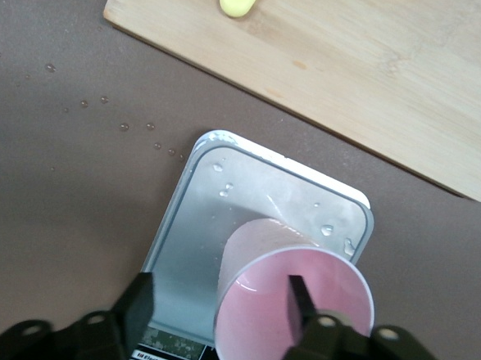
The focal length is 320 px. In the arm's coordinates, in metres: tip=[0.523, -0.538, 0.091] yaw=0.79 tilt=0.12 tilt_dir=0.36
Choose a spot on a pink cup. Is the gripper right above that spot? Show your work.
Pink cup: pixel (265, 251)
Going straight down, the gripper lands at: (220, 299)
Gap right in the image ~ 0.021 m
Gap up in the image ~ 0.031 m
Image right, in the arm's axes = (cos(yaw), sin(yaw)) = (cos(0.79), sin(0.79)) = (0.704, 0.710)
Image up, in the arm's axes = (-sin(yaw), cos(yaw)) = (-0.710, 0.704)
Move = gap right * image right + gap up * image up = 0.021 * (0.704, 0.710) + 0.031 * (-0.710, 0.704) = (-0.007, 0.037) m
New position = tip + move = (0.523, -0.538) + (-0.007, 0.037) = (0.516, -0.501) m
Distance to move = sqrt((-0.007)**2 + 0.037**2) = 0.038 m
Lined up (within 0.02 m)? 0.038 >= 0.02, so no
